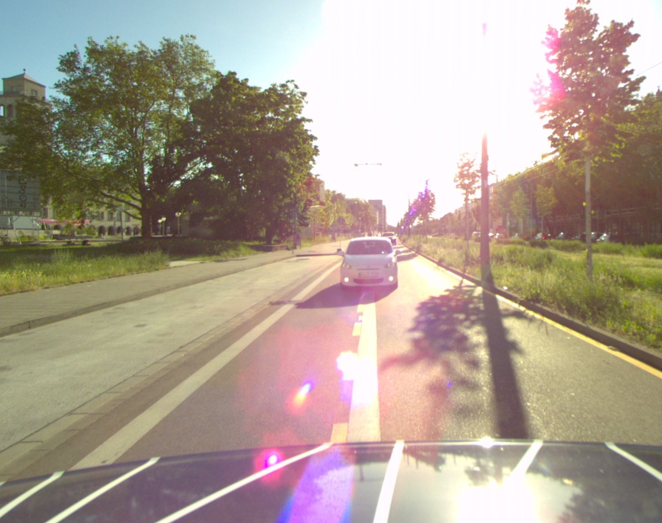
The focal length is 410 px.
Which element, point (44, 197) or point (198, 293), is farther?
point (44, 197)

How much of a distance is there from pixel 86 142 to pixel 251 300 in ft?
129

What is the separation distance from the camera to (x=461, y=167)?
1857 cm

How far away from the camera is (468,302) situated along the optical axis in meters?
9.12

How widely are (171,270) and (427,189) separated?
82.6ft

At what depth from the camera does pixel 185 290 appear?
13.1m

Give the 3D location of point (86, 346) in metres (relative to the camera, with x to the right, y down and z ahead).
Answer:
(-3.60, 1.27, 7.09)

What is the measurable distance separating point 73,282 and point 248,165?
27673 millimetres

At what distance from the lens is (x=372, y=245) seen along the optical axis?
40.9 ft

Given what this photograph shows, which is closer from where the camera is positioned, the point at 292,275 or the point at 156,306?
the point at 156,306

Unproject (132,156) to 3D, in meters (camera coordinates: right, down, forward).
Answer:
(-17.84, -9.94, 41.33)

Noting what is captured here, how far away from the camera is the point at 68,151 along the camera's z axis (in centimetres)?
4767

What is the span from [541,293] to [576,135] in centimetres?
345

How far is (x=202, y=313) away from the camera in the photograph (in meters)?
9.59

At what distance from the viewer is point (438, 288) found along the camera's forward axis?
11.5 metres

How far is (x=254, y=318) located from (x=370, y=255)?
15.3 ft

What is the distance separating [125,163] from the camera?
4143 cm

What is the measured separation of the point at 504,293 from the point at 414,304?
7.67 feet

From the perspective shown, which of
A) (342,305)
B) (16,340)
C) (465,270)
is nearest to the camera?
(16,340)

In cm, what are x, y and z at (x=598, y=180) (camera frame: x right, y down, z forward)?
(2979, -892, 4044)

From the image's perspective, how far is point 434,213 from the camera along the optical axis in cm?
3734

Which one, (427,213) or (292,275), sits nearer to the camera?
(292,275)

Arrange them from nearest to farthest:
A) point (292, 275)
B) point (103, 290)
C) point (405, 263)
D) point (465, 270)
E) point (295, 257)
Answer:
point (103, 290), point (465, 270), point (292, 275), point (405, 263), point (295, 257)
